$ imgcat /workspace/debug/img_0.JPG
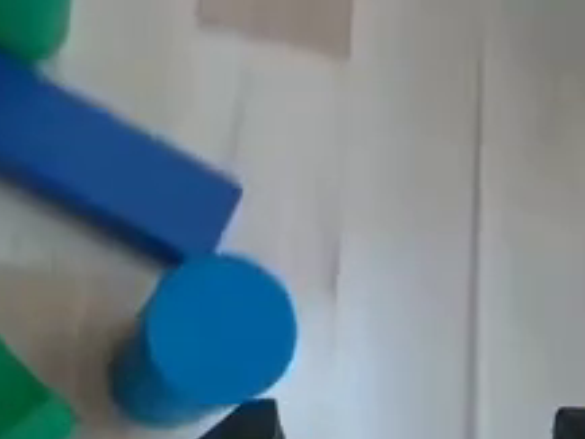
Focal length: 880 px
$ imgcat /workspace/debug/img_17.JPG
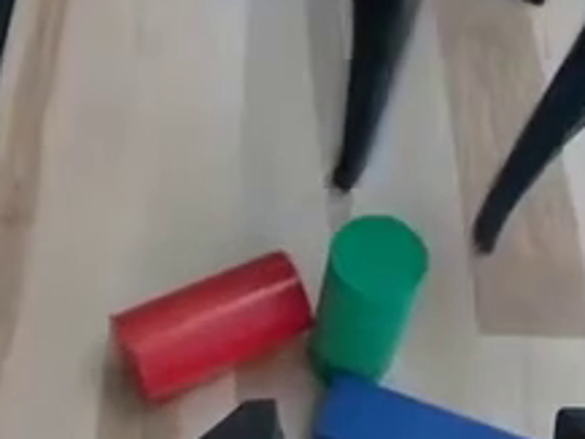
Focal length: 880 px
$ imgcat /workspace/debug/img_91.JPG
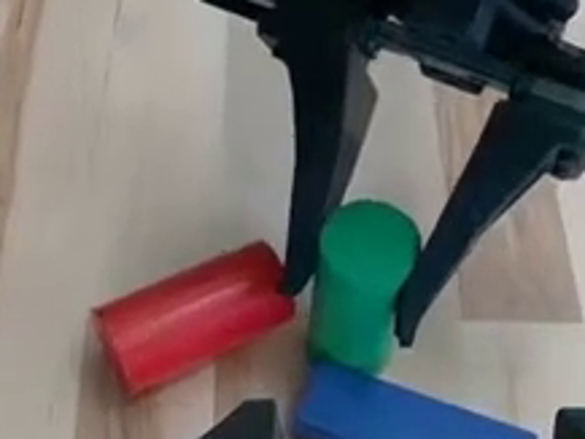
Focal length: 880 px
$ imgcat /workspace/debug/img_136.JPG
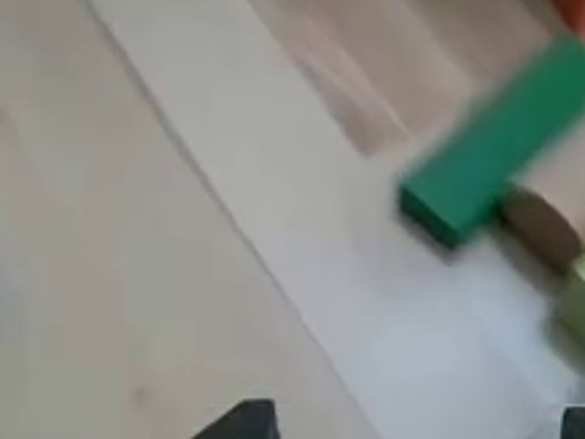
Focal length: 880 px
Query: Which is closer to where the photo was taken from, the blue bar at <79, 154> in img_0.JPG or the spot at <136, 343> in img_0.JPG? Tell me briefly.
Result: The spot at <136, 343> in img_0.JPG is closer.
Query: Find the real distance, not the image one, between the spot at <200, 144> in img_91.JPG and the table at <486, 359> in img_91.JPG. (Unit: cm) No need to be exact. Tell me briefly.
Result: The distance is about 14 cm.
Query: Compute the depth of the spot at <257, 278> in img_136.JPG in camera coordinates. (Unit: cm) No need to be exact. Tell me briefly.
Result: I'd estimate 26 cm.
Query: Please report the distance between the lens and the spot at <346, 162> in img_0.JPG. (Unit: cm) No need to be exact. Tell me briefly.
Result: About 25 cm from the camera.
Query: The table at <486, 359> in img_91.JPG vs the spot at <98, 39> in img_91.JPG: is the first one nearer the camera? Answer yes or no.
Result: Yes
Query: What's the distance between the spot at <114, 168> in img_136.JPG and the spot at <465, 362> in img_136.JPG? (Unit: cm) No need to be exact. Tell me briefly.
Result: Roughly 12 cm.
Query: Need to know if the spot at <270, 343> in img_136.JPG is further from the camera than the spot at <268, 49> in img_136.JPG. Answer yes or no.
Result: No
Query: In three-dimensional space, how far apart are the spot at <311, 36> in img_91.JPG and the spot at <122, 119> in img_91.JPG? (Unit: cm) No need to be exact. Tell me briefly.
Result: About 13 cm, straight-line.
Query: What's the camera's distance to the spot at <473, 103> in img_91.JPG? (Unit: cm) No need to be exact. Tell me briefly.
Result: 37 cm.
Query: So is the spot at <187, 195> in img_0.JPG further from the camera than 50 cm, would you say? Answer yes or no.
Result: No
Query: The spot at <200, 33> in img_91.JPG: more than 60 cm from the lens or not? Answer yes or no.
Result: No
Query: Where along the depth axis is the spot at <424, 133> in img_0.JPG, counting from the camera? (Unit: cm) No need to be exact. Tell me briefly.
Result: Roughly 26 cm from the viewpoint.
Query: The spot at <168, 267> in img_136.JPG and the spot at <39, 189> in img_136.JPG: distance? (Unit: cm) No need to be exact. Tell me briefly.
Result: Straight line: 5 cm.
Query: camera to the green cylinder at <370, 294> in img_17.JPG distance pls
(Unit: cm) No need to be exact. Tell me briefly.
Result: Roughly 25 cm from the viewpoint.
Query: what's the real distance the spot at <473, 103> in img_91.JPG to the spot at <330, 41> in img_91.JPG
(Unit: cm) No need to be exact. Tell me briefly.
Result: Around 15 cm.
